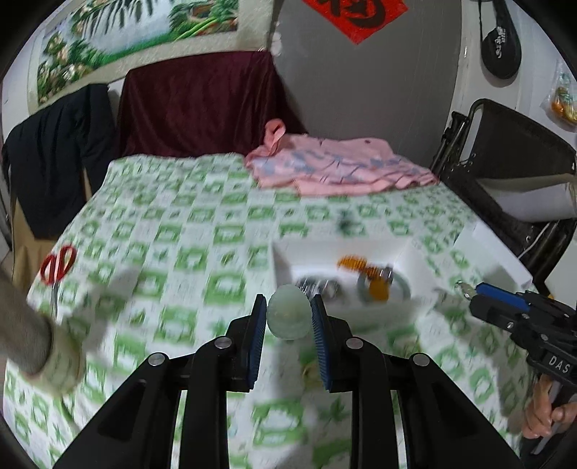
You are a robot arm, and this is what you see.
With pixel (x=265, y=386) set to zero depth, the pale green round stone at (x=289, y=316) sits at -4 centimetres.
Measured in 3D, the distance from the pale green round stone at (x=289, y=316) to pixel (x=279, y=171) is 38 centimetres.
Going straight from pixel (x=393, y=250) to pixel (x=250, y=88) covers 48 centimetres.
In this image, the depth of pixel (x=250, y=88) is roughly 43 centimetres.
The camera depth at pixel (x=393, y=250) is 28 centimetres.
